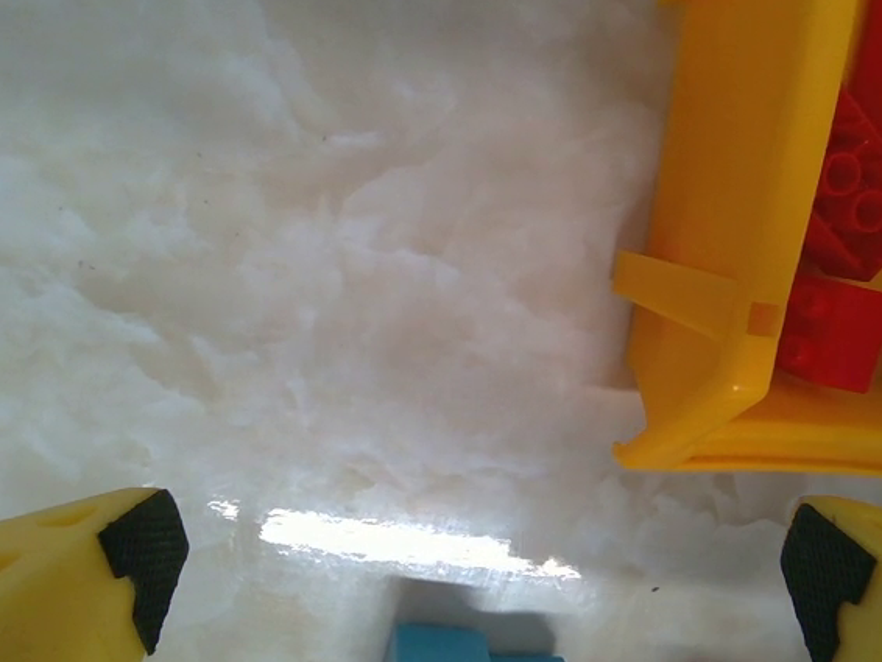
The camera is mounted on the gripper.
Operator: For alignment with the orange bin at (720, 232), is a rightward move of the end effector required?
1: Yes 2: No
Robot: 1
Operator: How far does the hand need to go straight ahead to be even with the orange bin at (720, 232)?
1: 0.043 m 2: 0.072 m
Robot: 2
